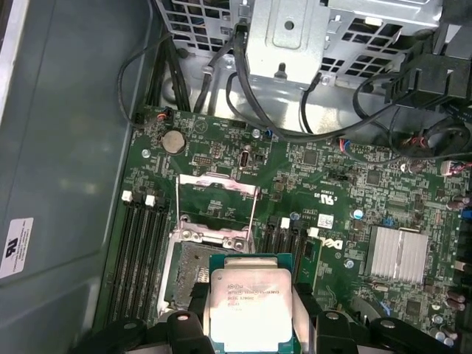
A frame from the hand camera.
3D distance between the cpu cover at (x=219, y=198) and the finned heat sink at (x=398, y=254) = 16.0 centimetres
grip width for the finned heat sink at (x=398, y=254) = 4.7 centimetres
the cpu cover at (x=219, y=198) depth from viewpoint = 26.1 centimetres
